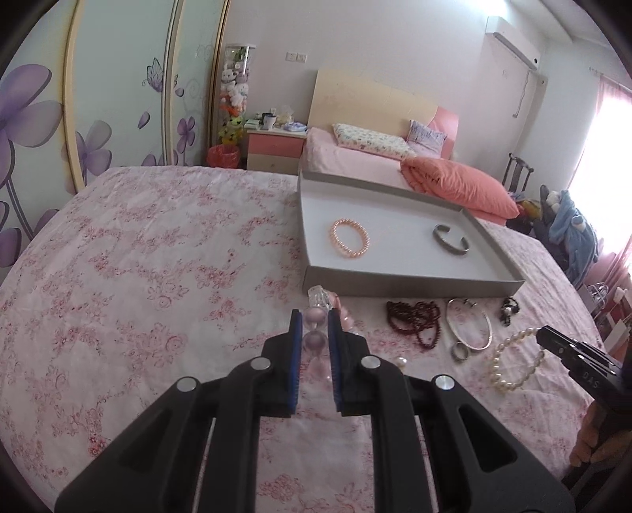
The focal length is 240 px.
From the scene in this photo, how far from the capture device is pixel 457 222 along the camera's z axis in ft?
1.33

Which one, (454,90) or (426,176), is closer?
(426,176)

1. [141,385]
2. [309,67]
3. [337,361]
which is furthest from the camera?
[309,67]

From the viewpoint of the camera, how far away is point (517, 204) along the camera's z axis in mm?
1704

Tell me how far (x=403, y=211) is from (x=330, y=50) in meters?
2.00

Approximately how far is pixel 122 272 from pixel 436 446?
26.6cm

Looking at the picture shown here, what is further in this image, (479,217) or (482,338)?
(479,217)

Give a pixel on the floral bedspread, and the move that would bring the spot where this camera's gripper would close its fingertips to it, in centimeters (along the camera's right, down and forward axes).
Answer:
(158, 277), offset (-14.6, -1.6, 6.2)

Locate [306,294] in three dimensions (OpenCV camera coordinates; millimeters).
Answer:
(-8, 34, 216)

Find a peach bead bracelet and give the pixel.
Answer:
(350, 239)

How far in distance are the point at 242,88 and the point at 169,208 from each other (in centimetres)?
182.9

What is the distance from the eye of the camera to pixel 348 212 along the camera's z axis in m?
0.34

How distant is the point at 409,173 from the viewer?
55.80 inches

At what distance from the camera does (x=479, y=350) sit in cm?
19.5

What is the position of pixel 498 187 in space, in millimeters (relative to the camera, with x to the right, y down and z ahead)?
(1127, -430, 1134)

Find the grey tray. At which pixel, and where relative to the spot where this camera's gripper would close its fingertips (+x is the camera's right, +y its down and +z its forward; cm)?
(411,277), offset (8.9, -1.7, 7.9)

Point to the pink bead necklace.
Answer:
[314,315]

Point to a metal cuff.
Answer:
(451, 241)

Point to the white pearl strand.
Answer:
[513, 354]

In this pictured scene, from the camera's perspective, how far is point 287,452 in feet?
0.38

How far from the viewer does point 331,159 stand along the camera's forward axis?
1.39 m

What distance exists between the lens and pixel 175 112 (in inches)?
43.66

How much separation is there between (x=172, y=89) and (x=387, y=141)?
161.6 cm
